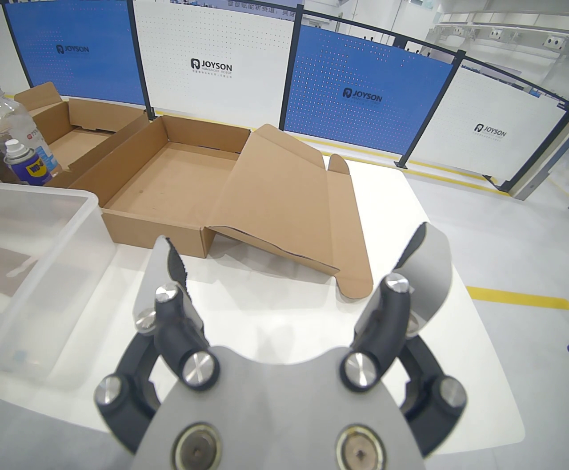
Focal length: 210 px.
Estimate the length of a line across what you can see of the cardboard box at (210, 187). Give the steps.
Real size ≈ 48.1 cm
Opposite edges: (100, 161), (360, 223)
Size in pixels = sqrt((360 - 100)^2 + (223 - 161)^2) = 267 px
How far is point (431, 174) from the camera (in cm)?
241.8
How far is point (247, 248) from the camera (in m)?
0.34
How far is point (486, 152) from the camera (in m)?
2.26
